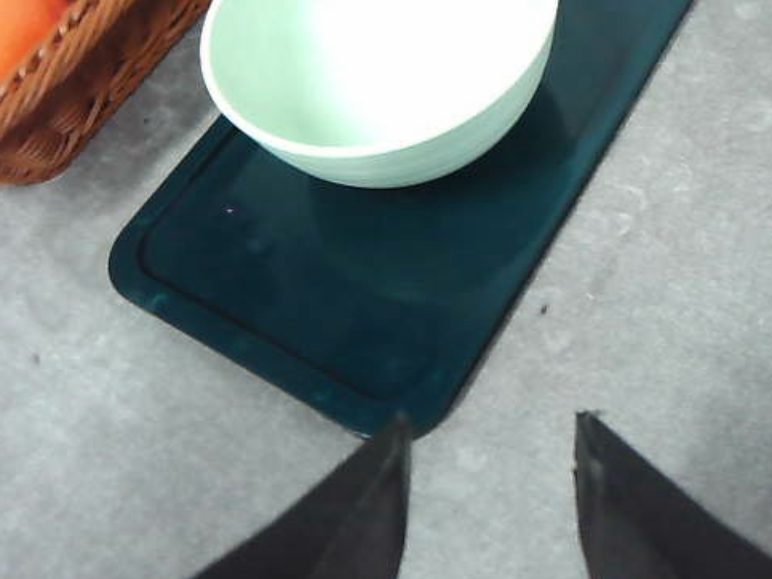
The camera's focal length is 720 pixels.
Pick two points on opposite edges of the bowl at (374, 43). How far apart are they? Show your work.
True span ≈ 12.9 cm
Opposite edges: (203, 35), (552, 35)
Span in pixels = 552 - 203 = 349 px
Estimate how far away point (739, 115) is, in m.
0.289
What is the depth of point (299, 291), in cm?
28.2
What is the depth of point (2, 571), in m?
0.253
